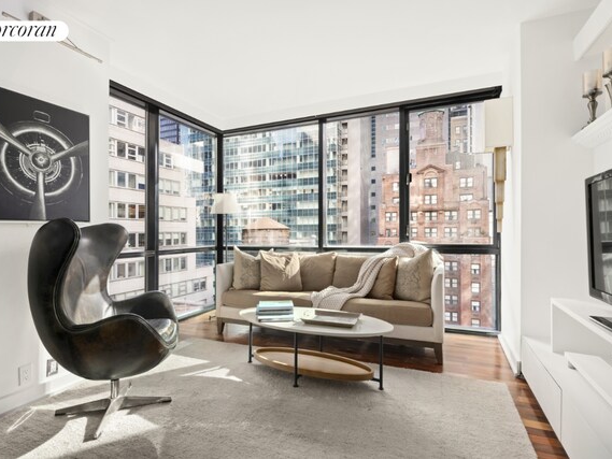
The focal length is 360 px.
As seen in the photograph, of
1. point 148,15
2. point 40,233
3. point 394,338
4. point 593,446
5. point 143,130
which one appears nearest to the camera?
point 593,446

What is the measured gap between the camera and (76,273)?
2.23 metres

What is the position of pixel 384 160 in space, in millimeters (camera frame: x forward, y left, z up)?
(4314, -931, 820)

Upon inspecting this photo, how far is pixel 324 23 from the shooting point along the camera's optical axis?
8.98 feet

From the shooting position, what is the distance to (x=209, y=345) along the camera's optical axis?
336 centimetres

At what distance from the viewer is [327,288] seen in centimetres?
366

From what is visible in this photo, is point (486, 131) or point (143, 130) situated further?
point (143, 130)

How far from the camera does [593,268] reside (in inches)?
78.7

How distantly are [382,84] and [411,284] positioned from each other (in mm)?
2142

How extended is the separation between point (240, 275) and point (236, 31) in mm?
2341

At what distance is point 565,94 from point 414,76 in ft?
4.79

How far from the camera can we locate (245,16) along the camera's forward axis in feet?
8.66

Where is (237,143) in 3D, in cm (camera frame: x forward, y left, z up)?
(518, 100, 125)

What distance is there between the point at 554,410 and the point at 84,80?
3726 mm

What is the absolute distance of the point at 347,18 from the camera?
269 cm

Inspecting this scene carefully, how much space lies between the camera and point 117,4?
97.1 inches

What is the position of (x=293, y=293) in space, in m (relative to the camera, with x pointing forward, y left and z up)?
(3.64, 0.13, -0.65)

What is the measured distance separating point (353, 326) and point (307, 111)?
306 centimetres

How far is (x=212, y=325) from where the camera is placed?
411cm

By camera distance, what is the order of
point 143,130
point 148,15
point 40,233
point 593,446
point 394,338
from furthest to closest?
point 143,130
point 394,338
point 148,15
point 40,233
point 593,446

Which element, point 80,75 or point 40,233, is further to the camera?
point 80,75

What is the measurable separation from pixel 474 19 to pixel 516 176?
1.23 meters

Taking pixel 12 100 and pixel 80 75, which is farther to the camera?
pixel 80 75
